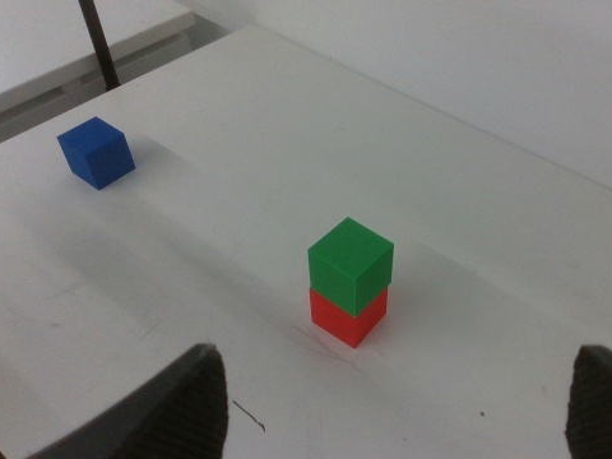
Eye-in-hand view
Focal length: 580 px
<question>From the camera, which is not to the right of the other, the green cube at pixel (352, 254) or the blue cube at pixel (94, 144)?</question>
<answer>The blue cube</answer>
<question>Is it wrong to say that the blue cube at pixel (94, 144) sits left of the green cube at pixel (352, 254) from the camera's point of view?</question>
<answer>No</answer>
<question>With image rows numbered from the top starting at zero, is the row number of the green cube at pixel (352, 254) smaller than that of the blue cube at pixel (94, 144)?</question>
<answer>No</answer>
